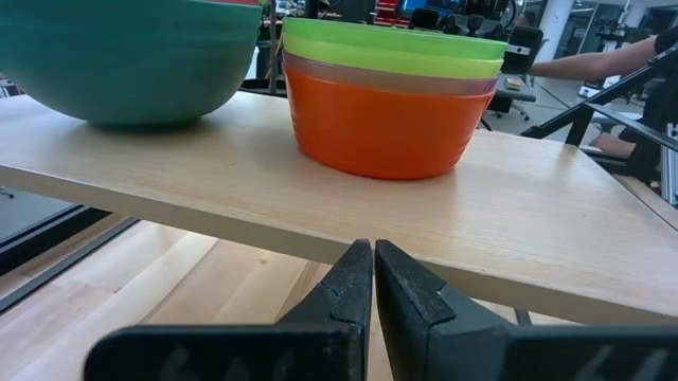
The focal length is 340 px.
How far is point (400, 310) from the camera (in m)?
0.074
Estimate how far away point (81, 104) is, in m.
0.172
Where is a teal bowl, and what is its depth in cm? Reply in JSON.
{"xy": [138, 68], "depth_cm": 16.0}
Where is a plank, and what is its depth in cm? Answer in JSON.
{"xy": [523, 225], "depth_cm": 14.8}
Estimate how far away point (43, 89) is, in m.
0.166
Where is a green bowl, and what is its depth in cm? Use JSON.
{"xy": [333, 32], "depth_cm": 14.1}
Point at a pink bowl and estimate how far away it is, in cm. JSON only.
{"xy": [385, 80], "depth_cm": 14.1}
